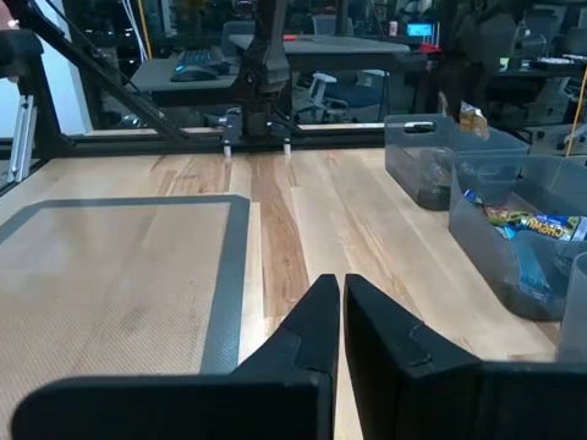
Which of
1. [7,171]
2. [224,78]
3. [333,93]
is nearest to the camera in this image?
[7,171]

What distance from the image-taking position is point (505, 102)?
3.402 metres

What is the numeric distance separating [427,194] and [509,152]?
0.363 ft

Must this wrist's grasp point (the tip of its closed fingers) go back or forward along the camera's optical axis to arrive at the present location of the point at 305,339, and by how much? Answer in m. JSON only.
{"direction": "back", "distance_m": 0.042}

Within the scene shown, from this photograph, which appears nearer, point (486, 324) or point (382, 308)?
point (382, 308)

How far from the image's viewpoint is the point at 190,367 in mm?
287

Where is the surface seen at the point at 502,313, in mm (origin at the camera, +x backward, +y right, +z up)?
(-337, 179, -81)

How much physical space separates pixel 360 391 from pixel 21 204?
0.608 metres

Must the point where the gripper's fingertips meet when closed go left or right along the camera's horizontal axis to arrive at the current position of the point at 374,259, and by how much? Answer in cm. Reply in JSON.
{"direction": "right", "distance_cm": 7.3}

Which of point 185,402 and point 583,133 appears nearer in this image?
point 185,402

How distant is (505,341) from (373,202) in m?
0.267

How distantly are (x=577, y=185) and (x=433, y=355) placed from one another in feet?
1.569

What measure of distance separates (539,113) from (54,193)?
3933 millimetres

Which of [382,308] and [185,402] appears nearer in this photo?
[185,402]

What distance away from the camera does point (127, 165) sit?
0.678 metres

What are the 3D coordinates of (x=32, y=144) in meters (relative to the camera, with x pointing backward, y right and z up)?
(-0.666, -0.436, 0.125)

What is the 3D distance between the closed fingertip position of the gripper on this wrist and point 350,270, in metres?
0.292

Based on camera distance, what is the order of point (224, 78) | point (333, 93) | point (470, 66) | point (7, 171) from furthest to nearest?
point (333, 93), point (224, 78), point (7, 171), point (470, 66)

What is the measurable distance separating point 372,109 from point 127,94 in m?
2.380

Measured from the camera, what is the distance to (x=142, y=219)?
19.70 inches

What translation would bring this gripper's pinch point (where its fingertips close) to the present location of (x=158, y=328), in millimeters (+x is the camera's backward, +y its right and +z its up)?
(-215, -122, -69)

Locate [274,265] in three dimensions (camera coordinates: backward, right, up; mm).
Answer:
(-404, -19, -46)

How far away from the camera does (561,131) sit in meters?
3.407

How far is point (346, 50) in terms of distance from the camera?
44.10 inches

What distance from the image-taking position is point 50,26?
62.7 centimetres

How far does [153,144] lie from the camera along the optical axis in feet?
2.423

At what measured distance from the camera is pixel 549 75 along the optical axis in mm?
2313
